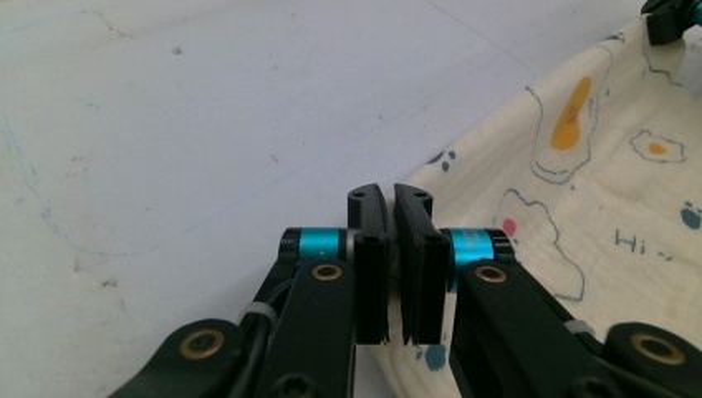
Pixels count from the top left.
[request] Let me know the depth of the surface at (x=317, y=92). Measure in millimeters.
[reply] 208 millimeters
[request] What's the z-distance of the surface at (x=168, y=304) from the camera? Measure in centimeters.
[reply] 13.1 centimeters
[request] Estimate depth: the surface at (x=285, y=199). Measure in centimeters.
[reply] 16.3 centimeters
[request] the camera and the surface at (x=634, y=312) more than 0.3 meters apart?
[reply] no
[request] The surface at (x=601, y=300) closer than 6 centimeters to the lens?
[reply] no
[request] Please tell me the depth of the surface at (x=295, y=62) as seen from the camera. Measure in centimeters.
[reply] 22.1 centimeters
